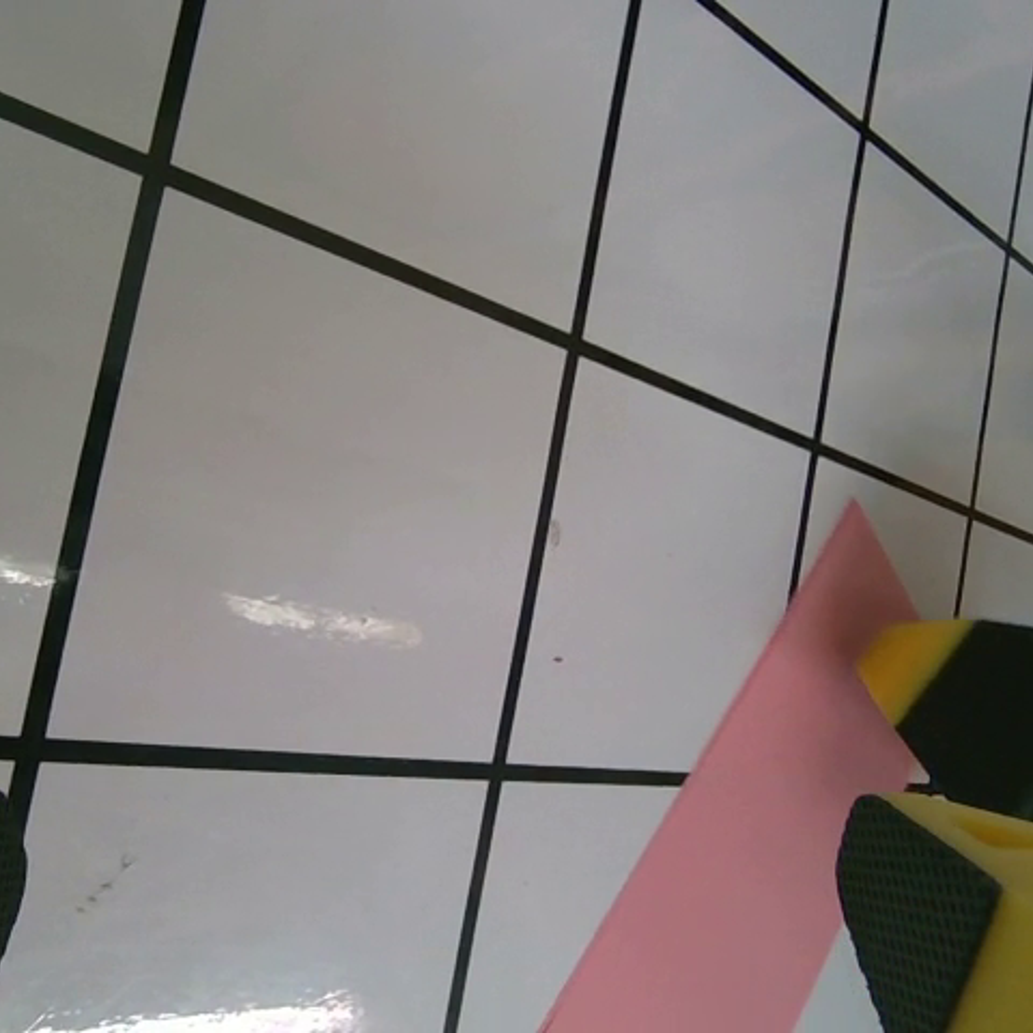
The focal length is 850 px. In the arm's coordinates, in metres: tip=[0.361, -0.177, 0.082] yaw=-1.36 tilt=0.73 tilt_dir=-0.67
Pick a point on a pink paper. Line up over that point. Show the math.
Pink paper: pixel (715, 935)
Spot straight below the gripper: (197, 701)
Error right in the picture ≈ 0.149 m
Error up in the picture ≈ -0.085 m
Picture right, in the arm's axes = (cos(yaw), sin(yaw)) = (cos(-1.36), sin(-1.36)) = (0.209, -0.978)
Picture up, in the arm's axes = (-sin(yaw), cos(yaw)) = (0.978, 0.209)
Move = error right × picture right + error up × picture up = 0.149 × (0.209, -0.978) + (-0.085) × (0.978, 0.209) = (-0.052, -0.163) m
Target = tip + move = (0.361, -0.177) + (-0.052, -0.163) = (0.309, -0.340) m
Length of the move = √((-0.052)² + (-0.163)²) = 0.171 m
Lined up before the move (within 0.02 m)? 0.171 ≥ 0.02, so no
